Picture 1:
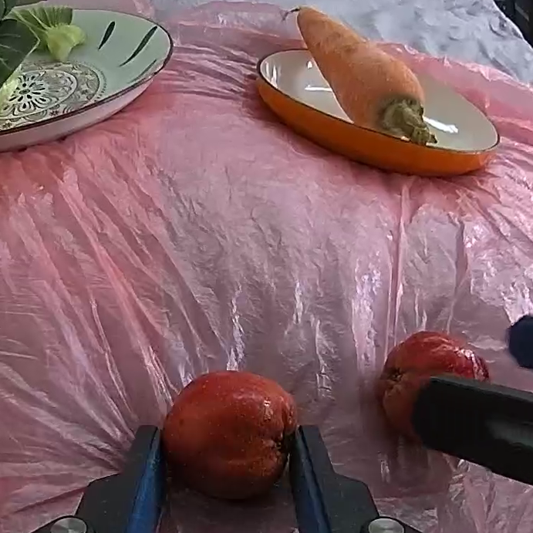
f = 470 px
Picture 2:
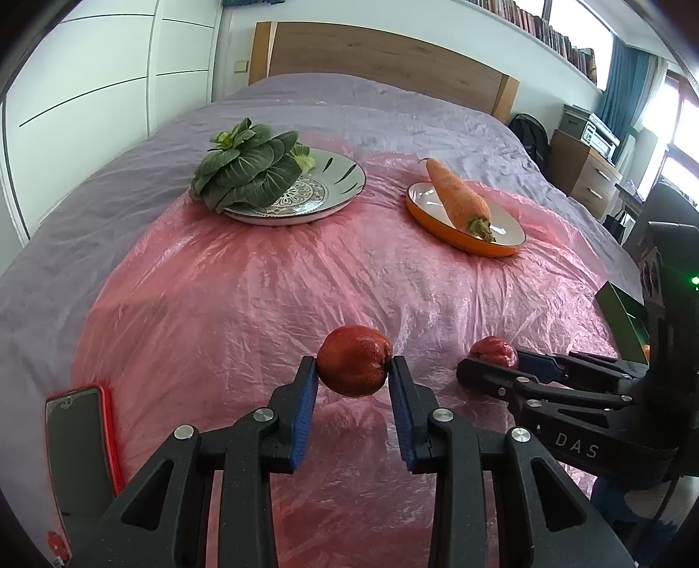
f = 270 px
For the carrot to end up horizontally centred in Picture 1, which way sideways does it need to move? left
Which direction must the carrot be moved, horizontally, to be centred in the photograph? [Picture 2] left
